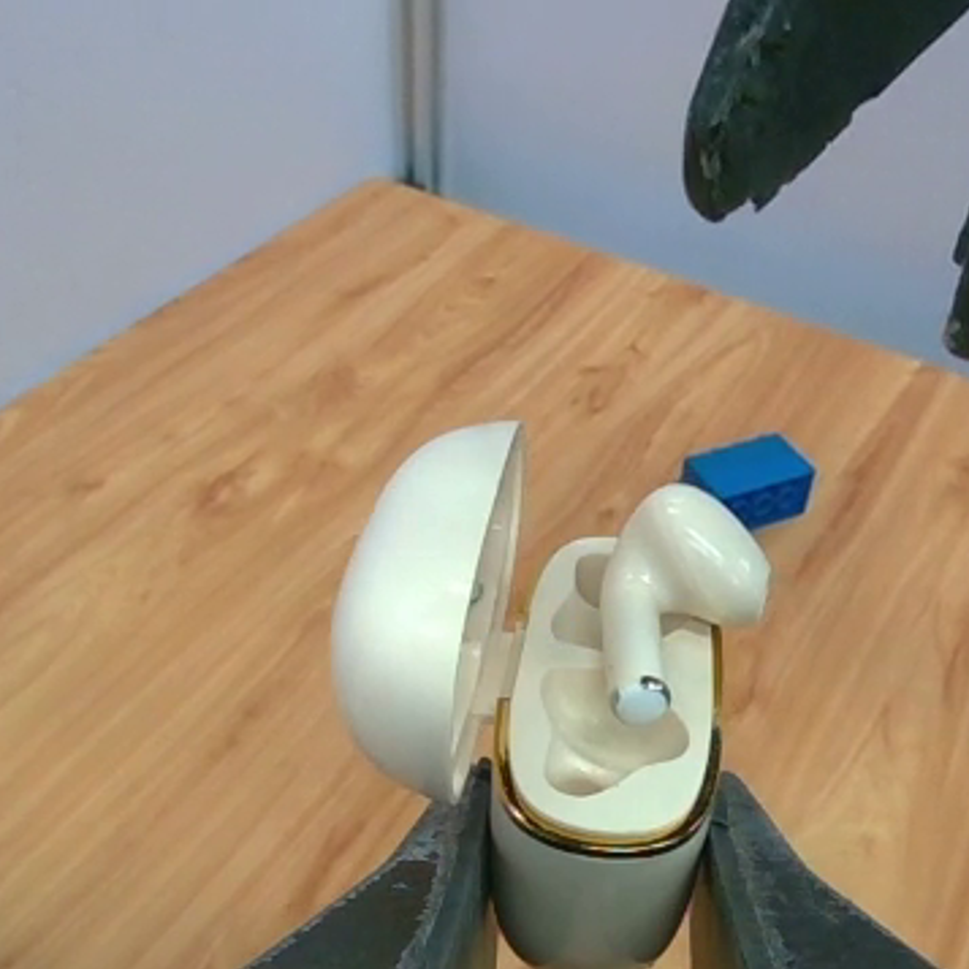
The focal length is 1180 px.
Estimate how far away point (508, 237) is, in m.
0.859
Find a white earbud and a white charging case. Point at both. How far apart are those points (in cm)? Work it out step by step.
White earbud: pixel (682, 563), depth ≈ 12.5 cm
White charging case: pixel (451, 669), depth ≈ 10.3 cm
Offset across the image ≈ 2.4 cm
Depth offset = 12.5 - 10.3 = 2.2 cm
Straight-line distance = sqrt(offset across the image^2 + depth offset^2) = sqrt(2.4^2 + 2.2^2) = 3.3 cm
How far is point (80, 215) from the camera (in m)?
0.667
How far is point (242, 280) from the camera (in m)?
0.783
